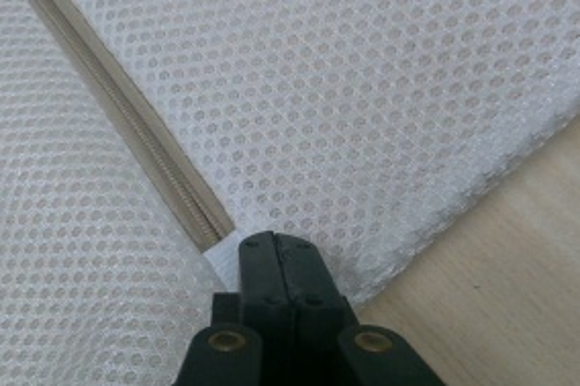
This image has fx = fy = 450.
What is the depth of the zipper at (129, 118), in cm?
12.7
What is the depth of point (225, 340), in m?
0.071
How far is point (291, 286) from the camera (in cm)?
7.7
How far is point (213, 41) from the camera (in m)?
0.125
